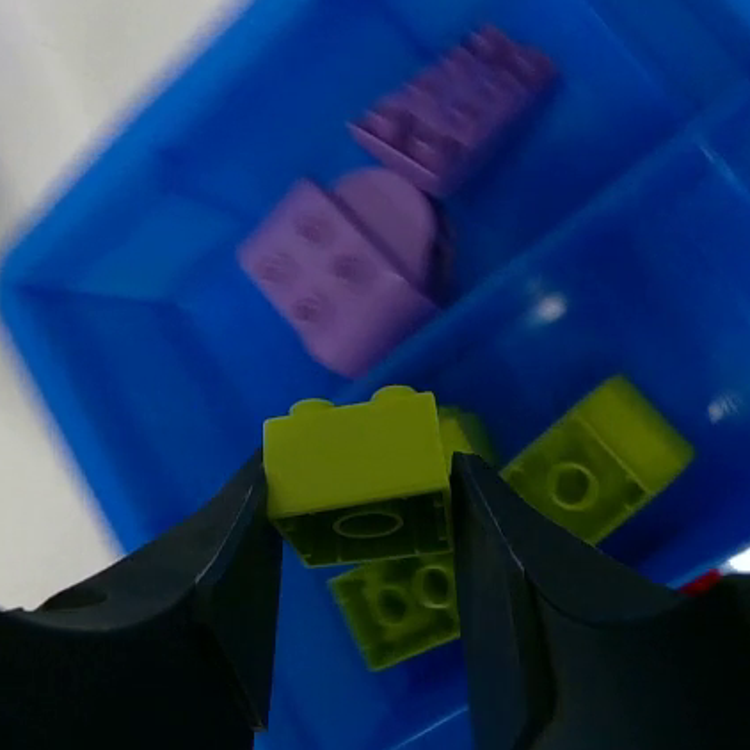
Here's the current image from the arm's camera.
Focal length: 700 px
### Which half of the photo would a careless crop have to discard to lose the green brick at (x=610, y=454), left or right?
right

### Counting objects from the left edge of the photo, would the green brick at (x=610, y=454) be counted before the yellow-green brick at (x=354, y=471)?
no

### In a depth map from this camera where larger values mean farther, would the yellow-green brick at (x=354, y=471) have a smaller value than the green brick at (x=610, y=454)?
yes

